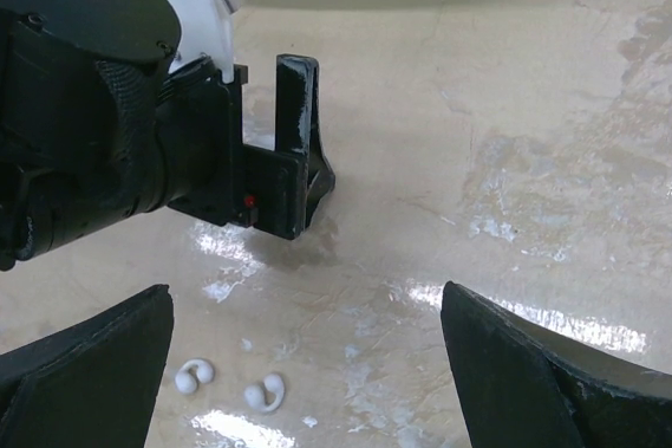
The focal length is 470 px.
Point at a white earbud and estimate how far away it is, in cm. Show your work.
Pixel: (186, 382)
Edge pixels: (176, 385), (211, 364)
Size in pixels = √((211 - 176)² + (385 - 364)²) = 41 px
Real size ≈ 2.8 cm
Distance from the camera = focal length · real size / size in pixels = 470 · 2.8 / 41 = 32.1 cm
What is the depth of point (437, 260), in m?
0.316
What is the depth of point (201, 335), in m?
0.349
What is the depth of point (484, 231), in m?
0.313
